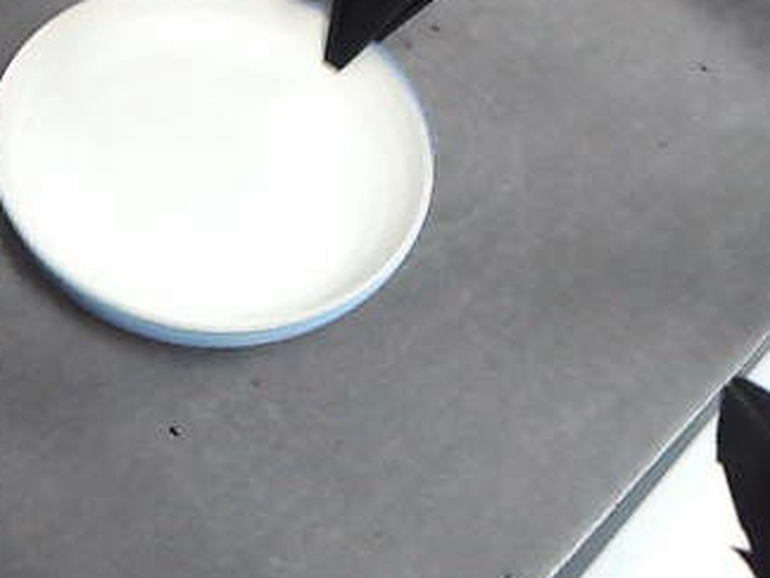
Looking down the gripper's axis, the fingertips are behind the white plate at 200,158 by 16 inches.
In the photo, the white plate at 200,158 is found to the left of the gripper.
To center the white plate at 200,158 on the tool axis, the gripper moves 3 inches left and 5 inches down.
